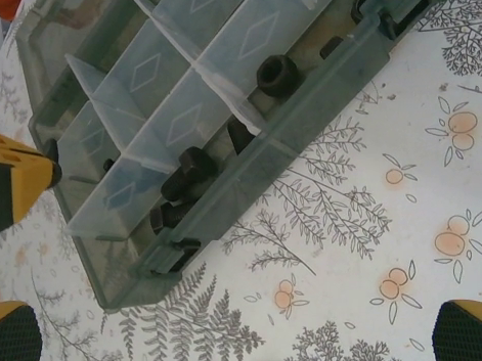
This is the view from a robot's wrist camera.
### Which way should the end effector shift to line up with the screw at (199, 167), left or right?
Left, judging by the image.

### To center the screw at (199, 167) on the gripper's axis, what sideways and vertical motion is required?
Move 1.0 inches left and 1.6 inches down.

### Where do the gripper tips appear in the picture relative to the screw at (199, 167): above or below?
The gripper tips appear below the screw at (199, 167) in the picture.

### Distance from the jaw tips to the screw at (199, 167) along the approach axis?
The screw at (199, 167) is 6.7 inches ahead.

